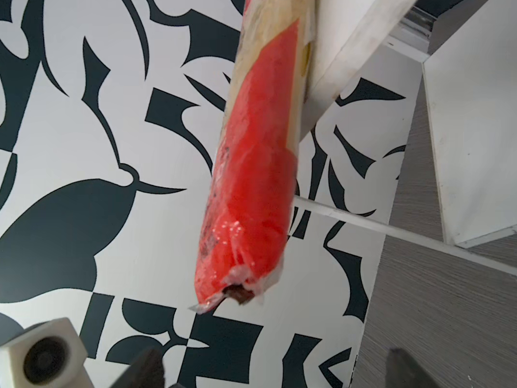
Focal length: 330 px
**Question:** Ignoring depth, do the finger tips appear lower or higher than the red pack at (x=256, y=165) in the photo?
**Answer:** lower

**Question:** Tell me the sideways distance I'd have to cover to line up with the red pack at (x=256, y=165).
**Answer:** 0.5 centimeters left

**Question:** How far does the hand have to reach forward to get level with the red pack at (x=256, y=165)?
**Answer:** approx. 4.5 centimeters

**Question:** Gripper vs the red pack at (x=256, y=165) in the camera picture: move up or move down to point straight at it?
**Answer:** up

